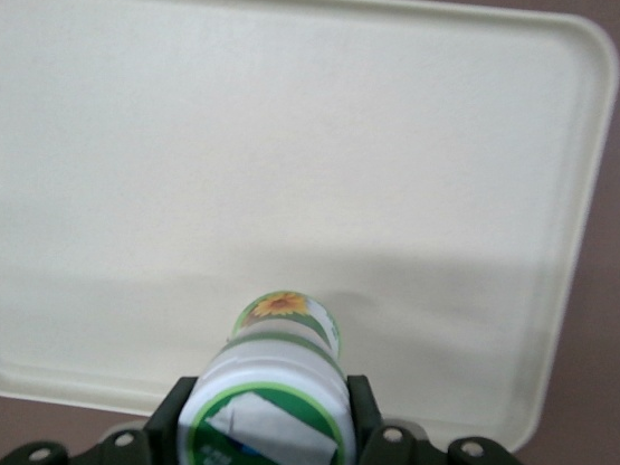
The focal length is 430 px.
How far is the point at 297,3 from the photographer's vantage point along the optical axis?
0.813 ft

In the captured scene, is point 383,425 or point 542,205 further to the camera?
point 542,205

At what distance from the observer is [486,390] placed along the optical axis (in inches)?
11.02

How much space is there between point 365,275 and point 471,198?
7.9 cm

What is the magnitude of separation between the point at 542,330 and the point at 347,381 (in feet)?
0.61

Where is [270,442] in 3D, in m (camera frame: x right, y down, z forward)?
(-0.011, 0.061, 0.122)

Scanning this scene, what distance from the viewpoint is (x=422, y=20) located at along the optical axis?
24.7 cm

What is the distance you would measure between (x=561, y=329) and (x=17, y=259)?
356mm

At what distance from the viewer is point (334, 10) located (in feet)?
0.81

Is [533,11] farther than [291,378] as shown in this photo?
Yes

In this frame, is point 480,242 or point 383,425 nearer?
point 383,425

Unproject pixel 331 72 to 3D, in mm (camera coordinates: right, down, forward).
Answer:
(12, -94, 253)

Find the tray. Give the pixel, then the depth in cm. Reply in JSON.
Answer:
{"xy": [274, 142], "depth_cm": 26.1}

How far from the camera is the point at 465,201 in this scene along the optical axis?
0.26m

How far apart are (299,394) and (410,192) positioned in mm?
170

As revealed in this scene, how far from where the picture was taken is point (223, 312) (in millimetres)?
278

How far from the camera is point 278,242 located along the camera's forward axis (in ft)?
0.89

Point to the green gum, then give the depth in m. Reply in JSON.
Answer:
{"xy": [272, 415], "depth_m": 0.121}

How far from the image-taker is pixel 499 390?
279 millimetres
